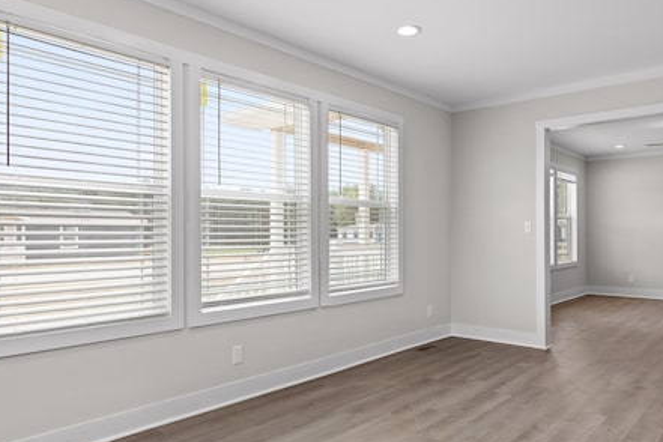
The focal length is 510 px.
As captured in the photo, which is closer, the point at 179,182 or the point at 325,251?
the point at 179,182

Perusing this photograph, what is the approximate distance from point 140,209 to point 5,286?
775 mm

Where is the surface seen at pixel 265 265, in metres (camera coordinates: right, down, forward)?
(-0.47, 0.33, 3.82)

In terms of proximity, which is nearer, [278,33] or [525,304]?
[278,33]

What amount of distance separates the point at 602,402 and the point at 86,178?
3.49 metres

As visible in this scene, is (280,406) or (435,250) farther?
(435,250)

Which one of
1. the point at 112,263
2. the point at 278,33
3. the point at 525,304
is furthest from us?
the point at 525,304

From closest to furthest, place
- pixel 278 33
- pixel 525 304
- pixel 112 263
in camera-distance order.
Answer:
pixel 112 263, pixel 278 33, pixel 525 304

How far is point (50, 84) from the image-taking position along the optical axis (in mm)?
2859

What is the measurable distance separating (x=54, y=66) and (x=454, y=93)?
141 inches

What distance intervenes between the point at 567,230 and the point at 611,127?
264 cm

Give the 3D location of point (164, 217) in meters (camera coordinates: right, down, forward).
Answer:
(-1.00, -0.02, 3.26)

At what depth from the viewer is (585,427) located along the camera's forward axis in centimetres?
286

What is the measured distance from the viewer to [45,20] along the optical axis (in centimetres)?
284

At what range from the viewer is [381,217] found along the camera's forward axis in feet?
15.9

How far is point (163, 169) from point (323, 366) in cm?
197

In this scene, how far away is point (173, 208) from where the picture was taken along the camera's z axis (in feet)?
10.8

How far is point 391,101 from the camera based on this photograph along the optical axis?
4.96 m

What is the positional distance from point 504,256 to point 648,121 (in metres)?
2.75

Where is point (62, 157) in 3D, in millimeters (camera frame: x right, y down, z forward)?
(-1383, -327, 2873)

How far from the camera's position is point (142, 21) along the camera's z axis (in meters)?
3.21

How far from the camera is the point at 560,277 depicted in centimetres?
815

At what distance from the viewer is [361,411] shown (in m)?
3.29
